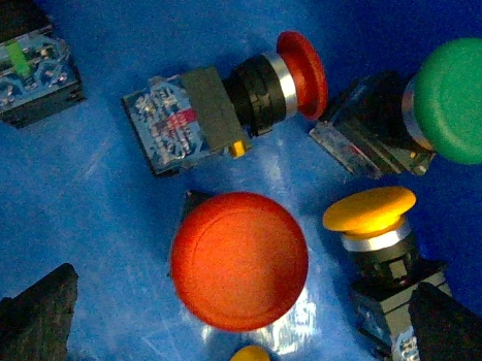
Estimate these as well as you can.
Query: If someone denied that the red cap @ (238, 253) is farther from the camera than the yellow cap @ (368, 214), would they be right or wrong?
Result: right
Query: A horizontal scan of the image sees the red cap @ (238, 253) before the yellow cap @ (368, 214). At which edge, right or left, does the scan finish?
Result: right
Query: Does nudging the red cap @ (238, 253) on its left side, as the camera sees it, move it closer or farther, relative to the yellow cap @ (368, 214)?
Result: closer
